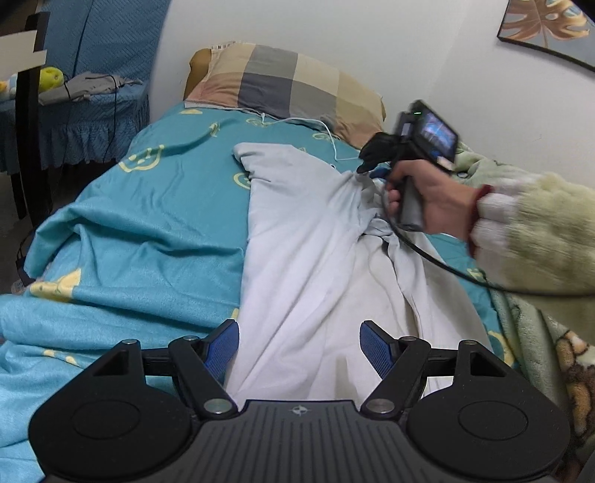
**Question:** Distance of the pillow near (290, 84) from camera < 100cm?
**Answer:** Yes

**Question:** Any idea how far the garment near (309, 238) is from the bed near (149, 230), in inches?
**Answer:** 6.3

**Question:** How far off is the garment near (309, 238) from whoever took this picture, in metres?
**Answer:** 0.289

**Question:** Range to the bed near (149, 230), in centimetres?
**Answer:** 23.3

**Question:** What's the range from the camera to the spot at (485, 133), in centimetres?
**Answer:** 86.1

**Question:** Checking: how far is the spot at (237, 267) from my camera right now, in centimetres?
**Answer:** 25.1

